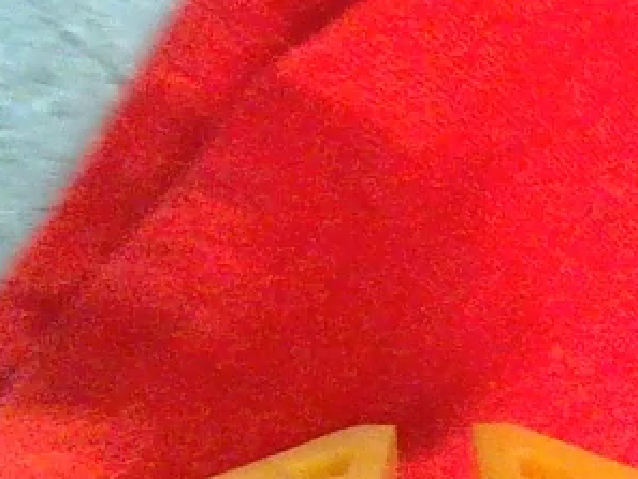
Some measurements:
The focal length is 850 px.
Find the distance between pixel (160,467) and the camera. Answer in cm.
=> Approximately 9.1 cm.
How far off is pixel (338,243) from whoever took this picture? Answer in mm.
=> Roughly 88 mm from the viewpoint.
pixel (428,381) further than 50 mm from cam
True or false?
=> True.
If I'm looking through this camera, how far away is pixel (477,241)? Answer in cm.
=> About 9.3 cm.
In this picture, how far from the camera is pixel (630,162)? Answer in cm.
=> 9.6 cm, roughly.
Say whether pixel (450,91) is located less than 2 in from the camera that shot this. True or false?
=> False.
